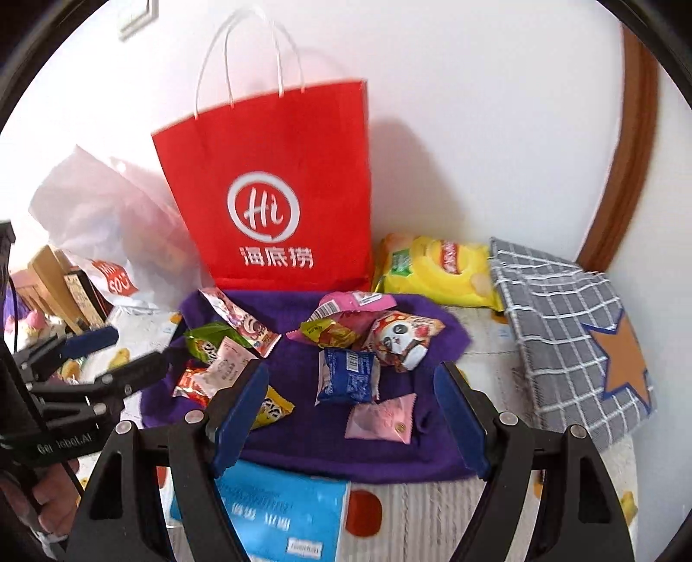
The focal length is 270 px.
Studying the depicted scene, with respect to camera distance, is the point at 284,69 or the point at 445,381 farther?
the point at 284,69

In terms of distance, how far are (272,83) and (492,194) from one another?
35.8 cm

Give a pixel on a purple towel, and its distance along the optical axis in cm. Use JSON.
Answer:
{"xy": [303, 432], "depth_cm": 24.4}

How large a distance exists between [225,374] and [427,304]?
9.82 inches

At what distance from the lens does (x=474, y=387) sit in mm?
267

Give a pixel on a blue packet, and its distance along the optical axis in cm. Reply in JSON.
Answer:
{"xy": [346, 376], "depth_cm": 24.4}

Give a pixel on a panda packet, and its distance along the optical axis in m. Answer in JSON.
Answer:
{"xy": [402, 342], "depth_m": 0.262}

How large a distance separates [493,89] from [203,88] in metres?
0.397

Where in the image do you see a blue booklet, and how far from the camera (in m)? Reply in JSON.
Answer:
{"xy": [277, 510], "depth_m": 0.147}

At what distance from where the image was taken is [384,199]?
14.78 inches

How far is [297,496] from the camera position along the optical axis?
15.7 centimetres

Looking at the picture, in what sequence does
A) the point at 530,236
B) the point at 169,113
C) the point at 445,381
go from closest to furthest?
the point at 445,381
the point at 169,113
the point at 530,236

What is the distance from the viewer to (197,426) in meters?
0.065

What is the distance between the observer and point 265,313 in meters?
0.350

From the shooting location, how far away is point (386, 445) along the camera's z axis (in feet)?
0.750

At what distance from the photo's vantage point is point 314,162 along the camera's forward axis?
21.6 centimetres

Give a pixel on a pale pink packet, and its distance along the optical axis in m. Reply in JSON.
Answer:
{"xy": [383, 417], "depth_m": 0.233}

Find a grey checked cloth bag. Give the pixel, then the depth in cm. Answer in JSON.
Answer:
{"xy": [571, 329], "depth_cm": 28.7}

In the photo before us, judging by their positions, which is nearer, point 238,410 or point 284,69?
point 238,410

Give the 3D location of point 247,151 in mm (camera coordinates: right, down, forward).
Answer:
(-98, -133, 211)

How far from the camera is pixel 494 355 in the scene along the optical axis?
0.295 metres

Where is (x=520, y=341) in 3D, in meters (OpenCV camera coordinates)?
(0.193, 0.054, 0.258)

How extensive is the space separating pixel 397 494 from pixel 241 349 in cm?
23.6
